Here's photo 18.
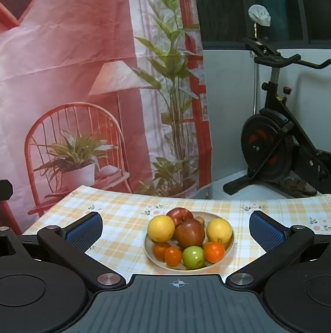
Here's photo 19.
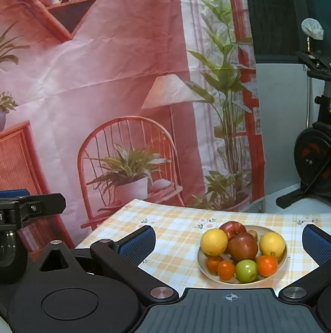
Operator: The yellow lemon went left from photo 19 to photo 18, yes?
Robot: yes
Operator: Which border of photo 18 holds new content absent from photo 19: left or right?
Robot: right
